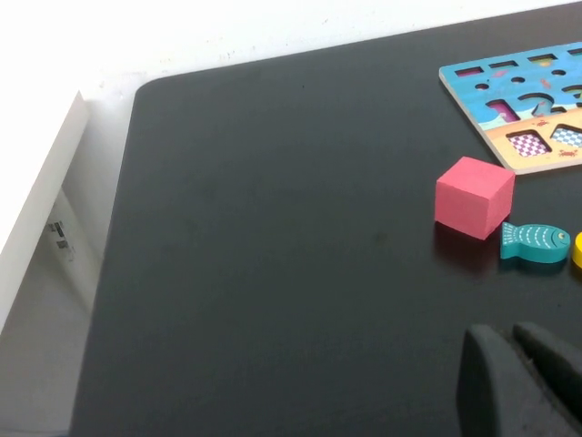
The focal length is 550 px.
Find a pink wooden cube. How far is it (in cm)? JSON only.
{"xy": [473, 196], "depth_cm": 31.2}
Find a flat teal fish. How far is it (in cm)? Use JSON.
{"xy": [535, 244], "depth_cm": 30.0}
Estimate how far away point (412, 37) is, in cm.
56.6
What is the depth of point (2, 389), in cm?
64.7
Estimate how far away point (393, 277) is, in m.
0.309
